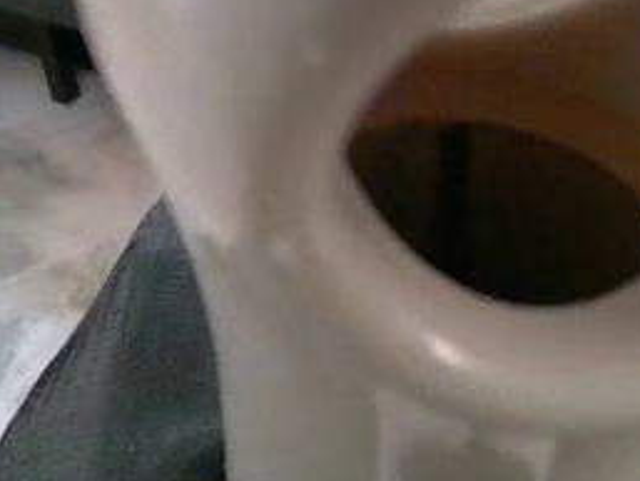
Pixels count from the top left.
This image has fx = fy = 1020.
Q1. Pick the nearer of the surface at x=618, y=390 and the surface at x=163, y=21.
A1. That's the surface at x=618, y=390.

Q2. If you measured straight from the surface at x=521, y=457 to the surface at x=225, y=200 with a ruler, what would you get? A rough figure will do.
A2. Looks like 4 cm.

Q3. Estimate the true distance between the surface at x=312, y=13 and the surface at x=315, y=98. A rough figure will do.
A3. approx 1 cm

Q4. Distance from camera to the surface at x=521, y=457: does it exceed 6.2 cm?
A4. Yes.

